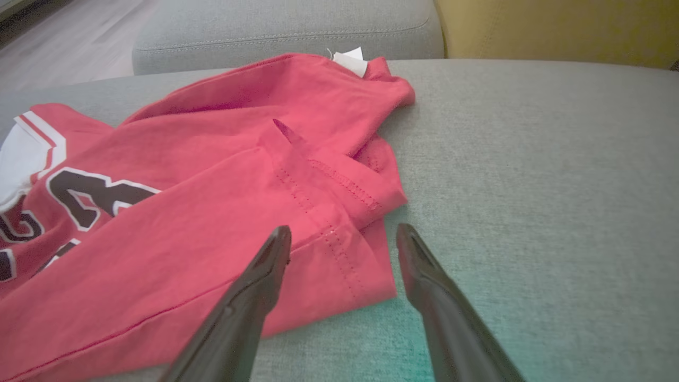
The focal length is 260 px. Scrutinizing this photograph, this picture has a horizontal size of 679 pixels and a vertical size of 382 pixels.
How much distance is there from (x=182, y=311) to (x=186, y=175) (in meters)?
0.075

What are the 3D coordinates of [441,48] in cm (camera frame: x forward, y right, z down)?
(42.4, 16.7, -27.0)

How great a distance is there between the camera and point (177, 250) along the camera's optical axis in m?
0.119

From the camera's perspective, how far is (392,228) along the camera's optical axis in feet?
0.472

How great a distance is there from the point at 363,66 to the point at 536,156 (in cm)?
13.7

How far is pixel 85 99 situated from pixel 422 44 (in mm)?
448

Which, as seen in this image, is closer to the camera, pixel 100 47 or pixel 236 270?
pixel 236 270

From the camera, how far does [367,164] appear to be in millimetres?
159

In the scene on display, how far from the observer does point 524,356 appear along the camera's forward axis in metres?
0.110

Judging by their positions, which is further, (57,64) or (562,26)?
(57,64)

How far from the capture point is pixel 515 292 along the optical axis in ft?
0.405

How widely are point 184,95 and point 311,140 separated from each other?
3.39 inches

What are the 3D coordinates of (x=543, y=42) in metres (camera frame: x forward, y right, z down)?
(0.323, 0.264, -0.218)

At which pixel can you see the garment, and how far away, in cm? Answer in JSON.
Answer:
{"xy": [212, 212], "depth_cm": 12.9}

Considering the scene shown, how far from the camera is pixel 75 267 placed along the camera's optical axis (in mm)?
114

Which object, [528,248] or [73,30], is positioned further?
[73,30]

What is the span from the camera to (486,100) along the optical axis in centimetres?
20.9

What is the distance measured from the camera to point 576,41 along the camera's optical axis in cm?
31.6
